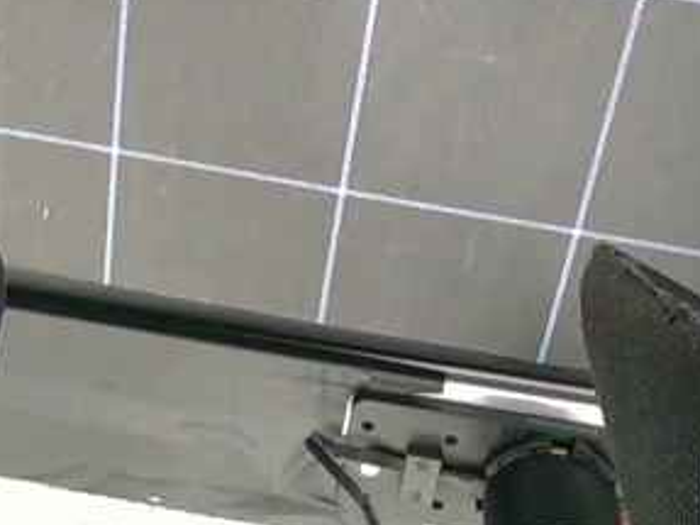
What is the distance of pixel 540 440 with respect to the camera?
460 mm

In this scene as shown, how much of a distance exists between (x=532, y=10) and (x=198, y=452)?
0.276m

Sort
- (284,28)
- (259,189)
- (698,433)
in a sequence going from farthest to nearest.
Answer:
(259,189) > (284,28) > (698,433)

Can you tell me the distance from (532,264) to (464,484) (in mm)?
123

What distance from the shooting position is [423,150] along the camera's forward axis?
0.413 metres

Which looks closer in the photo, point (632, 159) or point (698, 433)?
point (698, 433)

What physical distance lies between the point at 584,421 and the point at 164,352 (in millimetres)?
203

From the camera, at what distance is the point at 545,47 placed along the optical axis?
0.387 meters

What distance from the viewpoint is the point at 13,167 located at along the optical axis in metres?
0.435

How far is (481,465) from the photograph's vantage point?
48.1 centimetres

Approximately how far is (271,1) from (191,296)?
150mm

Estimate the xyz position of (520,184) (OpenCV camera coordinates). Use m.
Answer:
(0.074, -0.035, 0.417)

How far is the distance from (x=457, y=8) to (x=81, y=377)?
261 millimetres

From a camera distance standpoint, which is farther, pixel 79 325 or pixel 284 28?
pixel 79 325

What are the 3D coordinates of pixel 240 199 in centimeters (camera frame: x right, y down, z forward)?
(-5.0, -2.9, 43.3)

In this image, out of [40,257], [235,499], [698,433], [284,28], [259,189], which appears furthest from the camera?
[235,499]

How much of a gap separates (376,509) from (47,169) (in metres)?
0.236

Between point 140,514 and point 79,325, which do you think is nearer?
point 79,325

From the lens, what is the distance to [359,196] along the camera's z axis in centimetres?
42.7

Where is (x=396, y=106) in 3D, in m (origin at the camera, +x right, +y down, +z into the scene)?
(0.020, -0.067, 0.405)

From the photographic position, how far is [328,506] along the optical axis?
508mm

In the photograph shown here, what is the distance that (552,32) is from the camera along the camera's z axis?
384 millimetres

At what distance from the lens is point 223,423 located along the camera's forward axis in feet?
1.605
